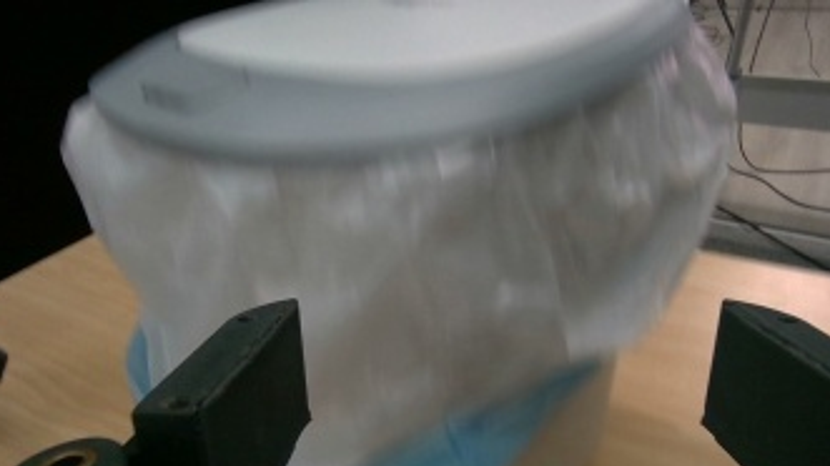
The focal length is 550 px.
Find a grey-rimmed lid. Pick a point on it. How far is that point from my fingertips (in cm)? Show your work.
Where the fingertips would meet: pixel (501, 332), depth ≈ 11.2 cm
Grey-rimmed lid: pixel (201, 106), depth ≈ 15.0 cm
Ahead = object depth - fingertip depth = 15.0 - 11.2 = 3.8 cm
Right of the fingertips ≈ -8.0 cm
Down from the fingertips ≈ -6.0 cm
Total distance = √(ahead² + right² + down²) = √(3.8² + (-8.0)² + (-6.0)²) = 10.7 cm
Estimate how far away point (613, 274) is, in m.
0.179
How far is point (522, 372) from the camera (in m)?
0.169
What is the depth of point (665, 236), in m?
0.186
